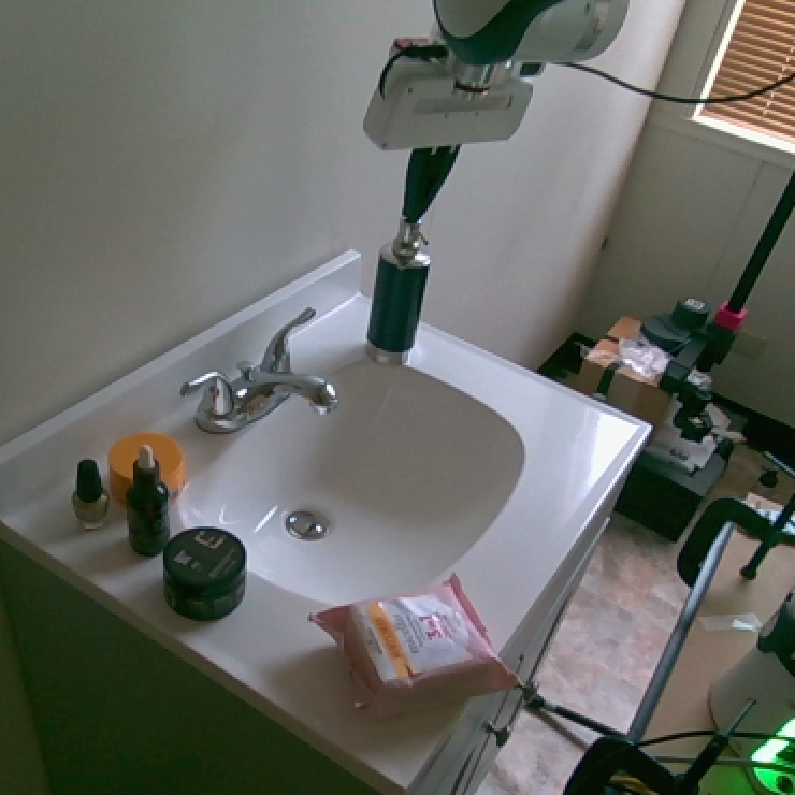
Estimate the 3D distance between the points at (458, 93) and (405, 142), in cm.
7.0
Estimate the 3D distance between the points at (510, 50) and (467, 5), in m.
0.050
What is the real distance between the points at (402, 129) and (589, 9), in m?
0.208
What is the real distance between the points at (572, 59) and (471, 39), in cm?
12.1
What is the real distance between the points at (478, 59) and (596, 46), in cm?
12.3
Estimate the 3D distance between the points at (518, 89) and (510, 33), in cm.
24.0
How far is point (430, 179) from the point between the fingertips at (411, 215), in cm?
5.5
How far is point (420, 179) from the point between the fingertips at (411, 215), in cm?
5.7
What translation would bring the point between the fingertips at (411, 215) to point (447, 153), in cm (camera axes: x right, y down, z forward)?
3.6, -4.8, -6.0
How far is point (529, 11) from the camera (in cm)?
65.2
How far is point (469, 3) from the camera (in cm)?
67.1
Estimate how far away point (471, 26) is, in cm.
68.0
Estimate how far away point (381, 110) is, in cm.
82.9
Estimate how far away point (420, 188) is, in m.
0.937
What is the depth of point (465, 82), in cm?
84.0
